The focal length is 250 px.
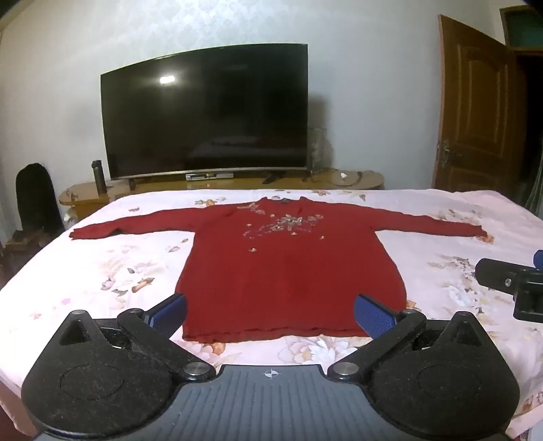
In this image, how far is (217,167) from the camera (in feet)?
4.401

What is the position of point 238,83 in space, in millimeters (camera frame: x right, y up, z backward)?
(-175, 768, -1128)

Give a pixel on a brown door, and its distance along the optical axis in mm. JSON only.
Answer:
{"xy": [475, 108], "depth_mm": 1200}

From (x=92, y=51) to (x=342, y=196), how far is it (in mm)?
1948

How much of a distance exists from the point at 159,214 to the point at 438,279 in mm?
739

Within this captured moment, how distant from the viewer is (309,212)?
28.52 inches

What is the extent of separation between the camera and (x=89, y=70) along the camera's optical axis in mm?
1177

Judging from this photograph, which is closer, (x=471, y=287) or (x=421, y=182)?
(x=471, y=287)

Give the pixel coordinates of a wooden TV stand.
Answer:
(221, 186)

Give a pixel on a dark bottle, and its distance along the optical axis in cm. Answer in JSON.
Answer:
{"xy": [99, 174], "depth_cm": 121.2}

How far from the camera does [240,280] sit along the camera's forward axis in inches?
17.95

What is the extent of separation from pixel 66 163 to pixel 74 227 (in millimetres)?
1386

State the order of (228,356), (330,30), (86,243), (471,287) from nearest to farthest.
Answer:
(228,356) → (471,287) → (86,243) → (330,30)

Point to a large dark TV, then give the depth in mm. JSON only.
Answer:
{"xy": [207, 115], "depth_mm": 1204}

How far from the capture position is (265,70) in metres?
1.097

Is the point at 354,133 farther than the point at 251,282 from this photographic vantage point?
Yes

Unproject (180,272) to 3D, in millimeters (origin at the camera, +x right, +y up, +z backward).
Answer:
(-183, -73, -485)

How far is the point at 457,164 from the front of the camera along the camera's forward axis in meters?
1.404

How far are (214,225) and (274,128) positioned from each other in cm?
80.4

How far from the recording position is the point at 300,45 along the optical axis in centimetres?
103.1

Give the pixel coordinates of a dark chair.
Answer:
(34,200)

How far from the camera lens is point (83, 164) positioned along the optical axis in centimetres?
149.8

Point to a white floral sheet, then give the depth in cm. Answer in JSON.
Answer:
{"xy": [458, 288], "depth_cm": 38.8}
